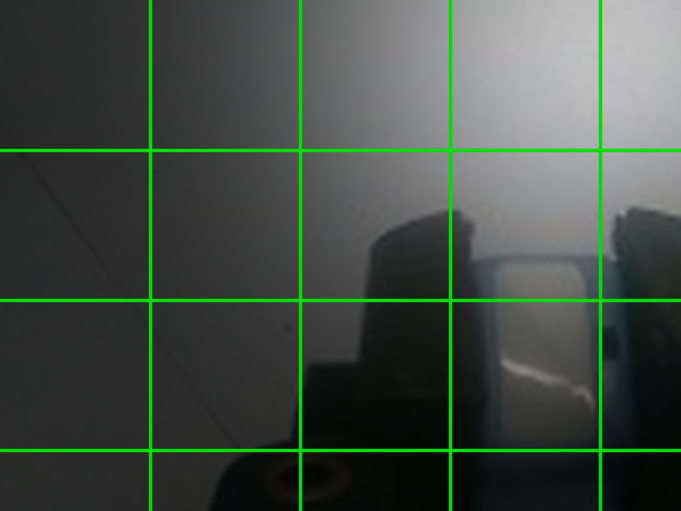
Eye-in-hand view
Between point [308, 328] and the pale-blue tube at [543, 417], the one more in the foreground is the pale-blue tube at [543, 417].
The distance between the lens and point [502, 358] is 9.0 cm.
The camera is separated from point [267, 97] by 26.3 cm.
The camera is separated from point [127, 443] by 20.2 cm.
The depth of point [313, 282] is 22.2 cm.
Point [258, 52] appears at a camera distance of 27.5 cm.
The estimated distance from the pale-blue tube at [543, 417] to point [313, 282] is 13.7 cm.
